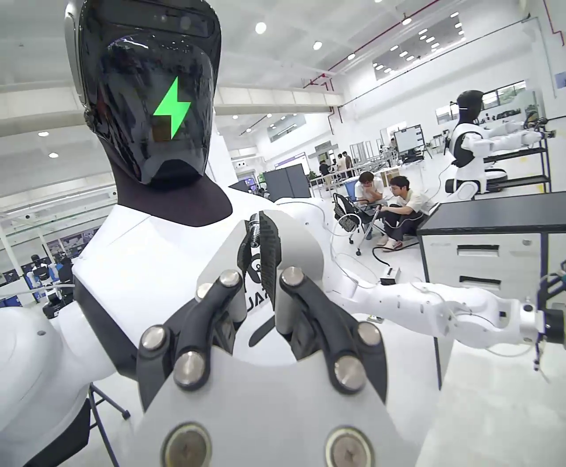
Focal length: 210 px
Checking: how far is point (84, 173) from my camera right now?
474.3 centimeters
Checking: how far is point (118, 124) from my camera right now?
21.9 centimeters
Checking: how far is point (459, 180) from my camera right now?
142.6 centimeters
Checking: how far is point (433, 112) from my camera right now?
449.3 centimeters
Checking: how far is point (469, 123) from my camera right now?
127.2 centimeters
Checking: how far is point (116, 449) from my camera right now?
120.7 centimeters
